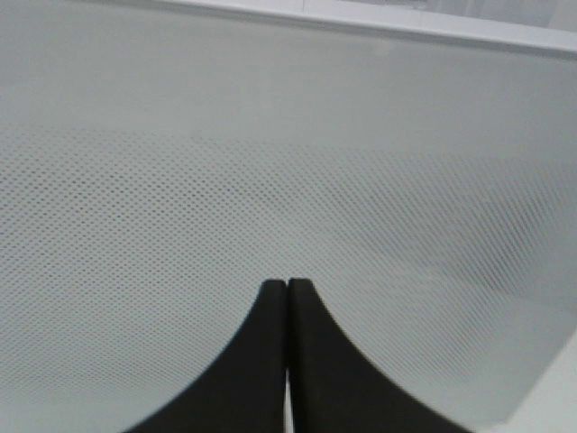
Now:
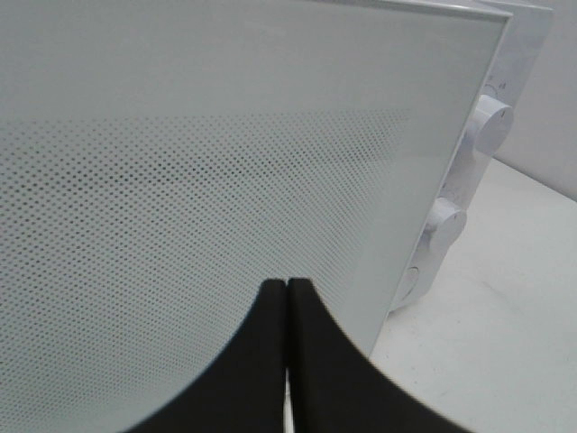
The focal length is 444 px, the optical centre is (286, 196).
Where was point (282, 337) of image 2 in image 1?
on the gripper
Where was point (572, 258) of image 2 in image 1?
out of view
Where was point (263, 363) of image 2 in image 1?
on the gripper
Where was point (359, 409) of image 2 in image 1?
on the gripper
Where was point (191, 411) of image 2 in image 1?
on the gripper
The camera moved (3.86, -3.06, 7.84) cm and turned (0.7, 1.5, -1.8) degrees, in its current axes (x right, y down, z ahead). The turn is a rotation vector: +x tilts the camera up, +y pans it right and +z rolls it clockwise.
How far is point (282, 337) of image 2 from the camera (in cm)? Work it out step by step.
Same point in image 1: it moves with the camera, so can't triangulate
Depth by eye ≈ 8.9 cm
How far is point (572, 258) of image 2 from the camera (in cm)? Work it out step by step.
Same point in image 1: out of view, so can't triangulate
Depth by eye ≈ 49.6 cm
